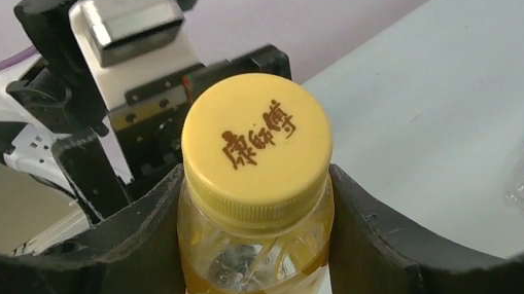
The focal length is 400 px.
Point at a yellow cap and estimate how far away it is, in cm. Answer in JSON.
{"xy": [256, 134], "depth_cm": 9.2}
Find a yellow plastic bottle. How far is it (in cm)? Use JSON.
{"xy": [256, 198], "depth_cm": 8.4}
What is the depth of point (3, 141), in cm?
49.6
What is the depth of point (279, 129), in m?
0.093
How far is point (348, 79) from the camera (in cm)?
77.2
